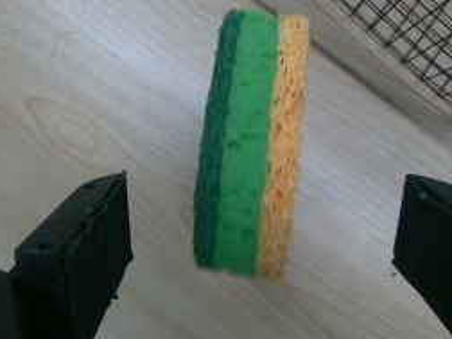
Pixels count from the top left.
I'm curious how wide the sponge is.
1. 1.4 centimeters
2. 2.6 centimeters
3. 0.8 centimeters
2
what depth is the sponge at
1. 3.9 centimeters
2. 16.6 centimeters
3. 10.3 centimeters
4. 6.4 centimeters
3
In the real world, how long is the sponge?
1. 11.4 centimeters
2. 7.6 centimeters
2
